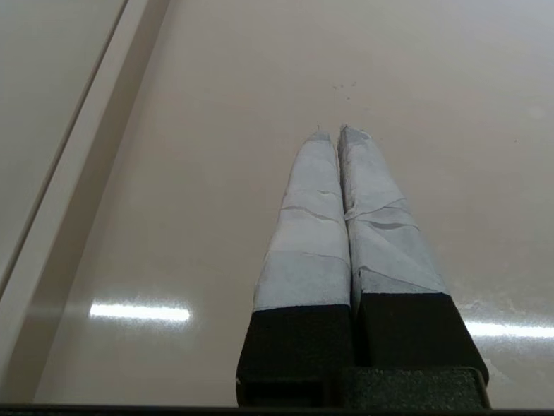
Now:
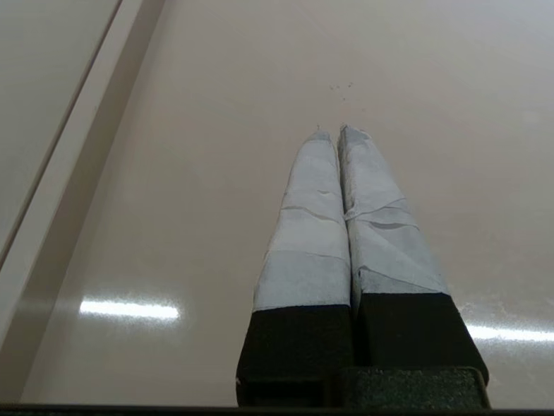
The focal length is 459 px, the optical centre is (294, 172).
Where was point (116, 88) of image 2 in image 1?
[121, 93]
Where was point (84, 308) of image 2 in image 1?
[94, 311]
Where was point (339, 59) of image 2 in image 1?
[343, 59]
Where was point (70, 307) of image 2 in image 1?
[80, 310]
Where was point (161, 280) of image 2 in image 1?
[168, 282]
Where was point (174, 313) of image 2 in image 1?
[182, 316]
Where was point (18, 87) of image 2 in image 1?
[25, 94]
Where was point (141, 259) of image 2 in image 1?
[149, 262]
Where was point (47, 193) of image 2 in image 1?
[55, 198]
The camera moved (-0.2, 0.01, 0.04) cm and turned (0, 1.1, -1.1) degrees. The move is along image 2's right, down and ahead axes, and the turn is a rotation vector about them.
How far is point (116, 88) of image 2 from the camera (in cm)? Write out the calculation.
Match in image 1: (121, 93)
Lens distortion: small
Without the rotation = (121, 93) rotated by (0, -1.1, 1.1) degrees = (112, 89)
Parallax in x = 112 - 116 = -4 px, too small to triangulate
Estimated depth ~ 29.7 cm
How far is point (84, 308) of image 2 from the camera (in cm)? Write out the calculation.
Match in image 1: (94, 311)
Lens distortion: small
Without the rotation = (94, 311) rotated by (0, -1.1, 1.1) degrees = (81, 308)
Parallax in x = 81 - 84 = -3 px, too small to triangulate
Estimated depth ~ 22.6 cm
